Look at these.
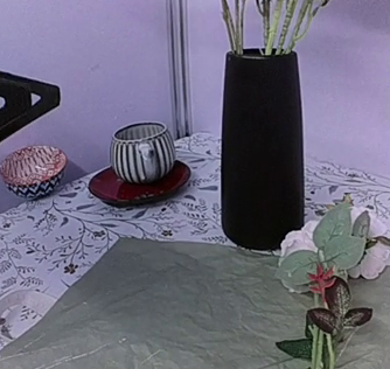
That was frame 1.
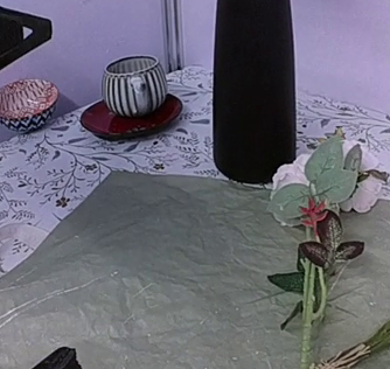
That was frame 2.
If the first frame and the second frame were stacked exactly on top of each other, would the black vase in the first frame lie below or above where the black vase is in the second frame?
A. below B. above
A
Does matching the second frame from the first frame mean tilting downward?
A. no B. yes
B
